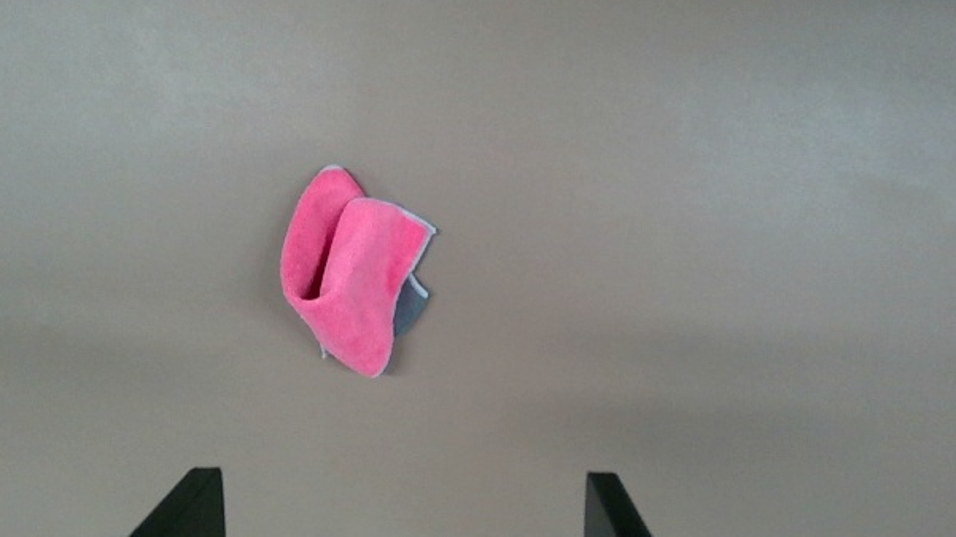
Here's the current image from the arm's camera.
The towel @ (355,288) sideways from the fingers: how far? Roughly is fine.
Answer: Left: 0.07 metres
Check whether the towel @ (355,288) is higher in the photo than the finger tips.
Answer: Yes
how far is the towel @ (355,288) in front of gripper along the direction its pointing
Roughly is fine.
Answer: 0.36 metres
